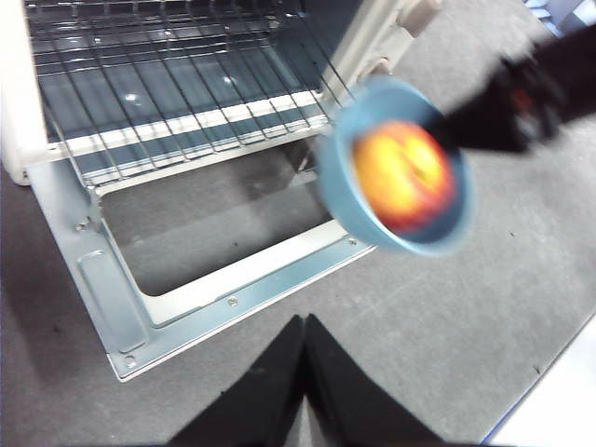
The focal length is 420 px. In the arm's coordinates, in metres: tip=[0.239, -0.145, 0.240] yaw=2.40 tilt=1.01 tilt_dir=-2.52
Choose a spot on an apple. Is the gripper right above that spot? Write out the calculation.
Apple: pixel (402, 168)
Spot straight below the gripper: (205, 443)
Gap right in the picture: about 0.085 m
Gap up in the picture: about 0.142 m
Picture right, in the arm's axes = (cos(yaw), sin(yaw)) = (cos(2.40), sin(2.40)) = (-0.737, 0.675)
Picture up, in the arm's axes = (-sin(yaw), cos(yaw)) = (-0.675, -0.737)
Move = gap right * picture right + gap up * picture up = 0.085 * (-0.737, 0.675) + 0.142 * (-0.675, -0.737) = (-0.158, -0.047) m
Goal = tip + move = (0.239, -0.145) + (-0.158, -0.047) = (0.081, -0.192) m
Distance to move = sqrt((-0.158)^2 + (-0.047)^2) = 0.165 m
Lined up (within 0.02 m)? 0.165 >= 0.02, so no
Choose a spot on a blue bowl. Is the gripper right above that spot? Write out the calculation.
Blue bowl: pixel (386, 98)
Spot straight below the gripper: (205, 443)
Gap right in the picture: about 0.077 m
Gap up in the picture: about 0.200 m
Picture right, in the arm's axes = (cos(yaw), sin(yaw)) = (cos(2.40), sin(2.40)) = (-0.737, 0.675)
Picture up, in the arm's axes = (-sin(yaw), cos(yaw)) = (-0.675, -0.737)
Move = gap right * picture right + gap up * picture up = 0.077 * (-0.737, 0.675) + 0.200 * (-0.675, -0.737) = (-0.192, -0.095) m
Goal = tip + move = (0.239, -0.145) + (-0.192, -0.095) = (0.047, -0.240) m
Distance to move = sqrt((-0.192)^2 + (-0.095)^2) = 0.214 m
Lined up (within 0.02 m)? 0.214 >= 0.02, so no
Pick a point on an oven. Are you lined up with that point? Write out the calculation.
Oven: pixel (199, 205)
Spot straight below the gripper: (205, 443)
Gap right in the picture: about -0.034 m
Gap up in the picture: about 0.190 m
Picture right, in the arm's axes = (cos(yaw), sin(yaw)) = (cos(2.40), sin(2.40)) = (-0.737, 0.675)
Picture up, in the arm's axes = (-sin(yaw), cos(yaw)) = (-0.675, -0.737)
Move = gap right * picture right + gap up * picture up = -0.034 * (-0.737, 0.675) + 0.190 * (-0.675, -0.737) = (-0.103, -0.163) m
Goal = tip + move = (0.239, -0.145) + (-0.103, -0.163) = (0.136, -0.308) m
Distance to move = sqrt((-0.103)^2 + (-0.163)^2) = 0.193 m
Lined up (within 0.02 m)? 0.193 >= 0.02, so no
